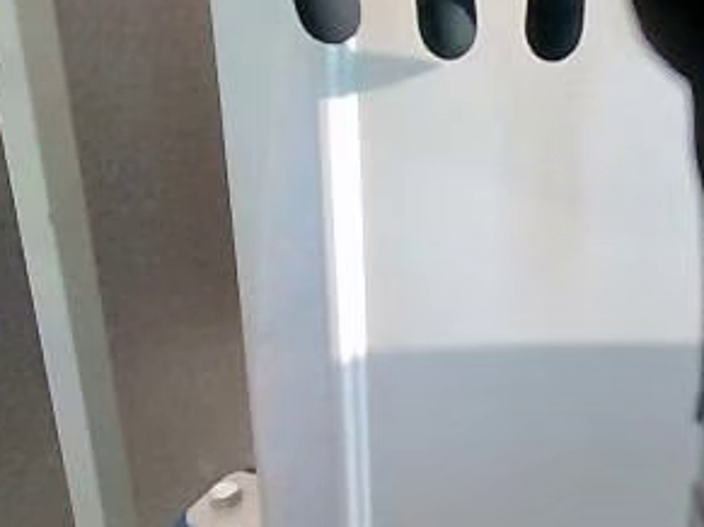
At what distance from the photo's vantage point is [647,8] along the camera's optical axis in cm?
6.4

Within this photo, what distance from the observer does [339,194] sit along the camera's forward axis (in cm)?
21.4

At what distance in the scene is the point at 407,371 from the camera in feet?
0.719

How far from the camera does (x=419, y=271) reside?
210 mm

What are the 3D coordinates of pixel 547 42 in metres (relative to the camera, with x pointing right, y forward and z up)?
(0.046, 0.173, 0.052)

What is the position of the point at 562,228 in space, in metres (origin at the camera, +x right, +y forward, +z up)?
(0.054, 0.189, 0.009)

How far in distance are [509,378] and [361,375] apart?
0.045 metres

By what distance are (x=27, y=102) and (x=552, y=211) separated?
0.368 metres

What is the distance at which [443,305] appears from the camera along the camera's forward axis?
209mm

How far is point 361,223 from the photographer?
21.5 centimetres

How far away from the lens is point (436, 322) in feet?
0.694

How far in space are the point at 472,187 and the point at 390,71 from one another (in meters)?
0.037

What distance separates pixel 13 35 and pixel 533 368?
37.5 centimetres

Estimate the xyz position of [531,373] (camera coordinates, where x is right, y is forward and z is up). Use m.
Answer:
(0.049, 0.201, -0.030)

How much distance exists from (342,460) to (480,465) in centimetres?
4.4

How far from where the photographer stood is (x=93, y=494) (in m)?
0.552

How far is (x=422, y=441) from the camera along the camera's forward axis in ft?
0.730
